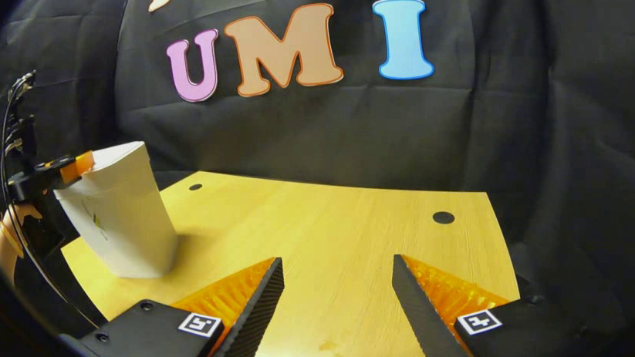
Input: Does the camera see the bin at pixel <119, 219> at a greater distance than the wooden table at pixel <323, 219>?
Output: no
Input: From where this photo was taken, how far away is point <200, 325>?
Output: 7.0 cm from the camera.
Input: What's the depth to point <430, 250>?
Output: Point <430, 250> sits about 46.7 cm away.
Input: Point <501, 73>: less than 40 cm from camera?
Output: no
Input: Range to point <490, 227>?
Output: Looks like 50.3 cm.
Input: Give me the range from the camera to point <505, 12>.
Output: The depth is 51.5 cm.
